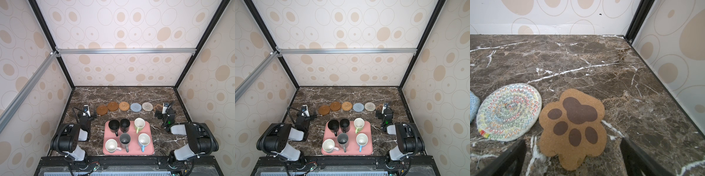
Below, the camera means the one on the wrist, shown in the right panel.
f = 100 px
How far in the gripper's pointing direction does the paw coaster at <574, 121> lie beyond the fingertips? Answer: 2.6 inches
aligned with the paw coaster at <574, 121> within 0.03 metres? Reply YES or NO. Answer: NO
